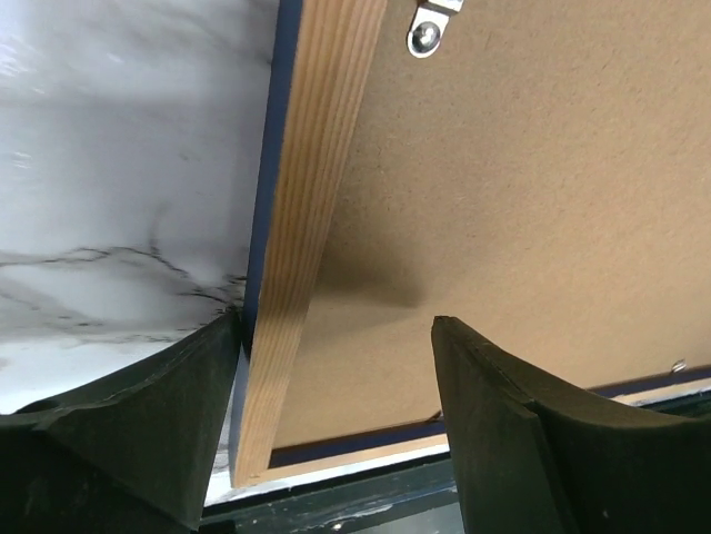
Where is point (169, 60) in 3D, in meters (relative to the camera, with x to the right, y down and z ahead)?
(-0.039, -0.043, 0.088)

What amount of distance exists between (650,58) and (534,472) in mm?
120

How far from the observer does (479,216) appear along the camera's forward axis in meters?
0.143

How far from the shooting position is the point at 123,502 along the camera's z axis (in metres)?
0.071

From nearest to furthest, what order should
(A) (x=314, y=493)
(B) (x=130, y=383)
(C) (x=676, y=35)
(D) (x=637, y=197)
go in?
(B) (x=130, y=383) < (C) (x=676, y=35) < (D) (x=637, y=197) < (A) (x=314, y=493)

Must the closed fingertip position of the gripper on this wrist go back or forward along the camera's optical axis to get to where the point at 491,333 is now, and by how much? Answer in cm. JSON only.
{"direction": "forward", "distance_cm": 4.8}

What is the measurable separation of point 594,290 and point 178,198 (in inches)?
7.21

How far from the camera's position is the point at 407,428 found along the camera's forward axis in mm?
238

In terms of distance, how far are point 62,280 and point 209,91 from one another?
0.068m

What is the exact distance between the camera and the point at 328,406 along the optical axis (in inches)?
7.77

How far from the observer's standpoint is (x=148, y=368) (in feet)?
0.313

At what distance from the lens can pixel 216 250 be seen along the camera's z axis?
126mm

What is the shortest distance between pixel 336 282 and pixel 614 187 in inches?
4.17

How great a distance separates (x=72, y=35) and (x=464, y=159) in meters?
0.096

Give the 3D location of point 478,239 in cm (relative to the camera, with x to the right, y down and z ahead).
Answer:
(4.2, -1.1, 15.1)

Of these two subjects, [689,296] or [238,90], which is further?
[689,296]

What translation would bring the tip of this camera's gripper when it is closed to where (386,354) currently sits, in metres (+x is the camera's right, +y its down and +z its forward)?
(0.018, 0.016, 0.034)

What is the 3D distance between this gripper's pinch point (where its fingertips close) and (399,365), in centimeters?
5.4

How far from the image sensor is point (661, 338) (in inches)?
10.65

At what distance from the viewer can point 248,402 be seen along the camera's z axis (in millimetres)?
155

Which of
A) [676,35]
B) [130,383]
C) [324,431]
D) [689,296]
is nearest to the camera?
[130,383]

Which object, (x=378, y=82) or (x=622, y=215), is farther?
(x=622, y=215)

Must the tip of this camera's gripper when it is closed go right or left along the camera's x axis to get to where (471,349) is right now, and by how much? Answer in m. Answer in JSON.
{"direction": "right", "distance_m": 0.035}

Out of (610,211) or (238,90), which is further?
(610,211)

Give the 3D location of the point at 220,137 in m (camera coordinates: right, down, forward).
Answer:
(-0.033, -0.032, 0.103)

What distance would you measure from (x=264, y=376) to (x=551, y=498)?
0.339 feet

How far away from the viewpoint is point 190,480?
9.9 centimetres
